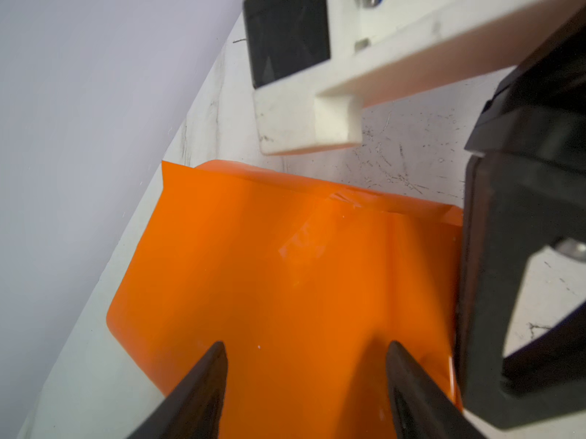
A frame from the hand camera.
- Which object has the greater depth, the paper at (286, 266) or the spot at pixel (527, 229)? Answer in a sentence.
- The paper at (286, 266), it's more distant.
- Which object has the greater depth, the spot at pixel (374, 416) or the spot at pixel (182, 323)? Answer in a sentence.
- The spot at pixel (182, 323), it's more distant.
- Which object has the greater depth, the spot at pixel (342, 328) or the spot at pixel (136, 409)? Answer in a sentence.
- The spot at pixel (136, 409), it's more distant.
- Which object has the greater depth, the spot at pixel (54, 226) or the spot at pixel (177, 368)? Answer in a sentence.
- The spot at pixel (54, 226), it's more distant.
